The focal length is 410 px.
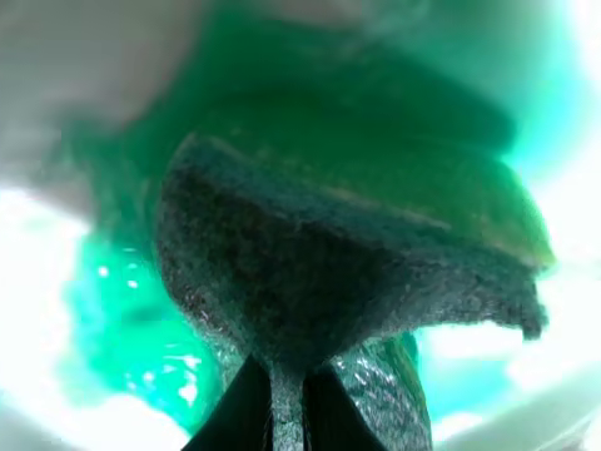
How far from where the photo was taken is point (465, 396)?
146 mm

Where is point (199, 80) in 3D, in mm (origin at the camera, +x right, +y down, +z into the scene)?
(-19, -27, 76)

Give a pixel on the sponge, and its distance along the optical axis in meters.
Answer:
(344, 249), 0.087 meters

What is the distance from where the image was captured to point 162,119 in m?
0.08

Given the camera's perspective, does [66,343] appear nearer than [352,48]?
No

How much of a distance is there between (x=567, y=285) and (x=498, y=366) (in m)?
0.04

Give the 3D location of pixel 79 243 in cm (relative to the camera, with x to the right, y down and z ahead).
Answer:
(-5.0, 0.4, 9.0)

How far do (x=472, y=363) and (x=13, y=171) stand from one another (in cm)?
14.0

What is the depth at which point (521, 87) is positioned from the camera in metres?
0.09

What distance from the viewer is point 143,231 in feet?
0.30

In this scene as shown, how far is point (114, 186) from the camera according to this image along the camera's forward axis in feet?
0.27

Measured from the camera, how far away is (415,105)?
0.09 metres

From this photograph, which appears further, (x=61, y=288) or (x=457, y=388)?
(x=457, y=388)

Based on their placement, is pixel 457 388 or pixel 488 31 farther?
pixel 457 388

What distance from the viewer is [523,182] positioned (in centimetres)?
10.1

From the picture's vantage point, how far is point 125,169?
8.2cm

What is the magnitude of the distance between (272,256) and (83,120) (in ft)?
0.15

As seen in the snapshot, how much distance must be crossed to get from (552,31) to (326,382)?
8.0 cm
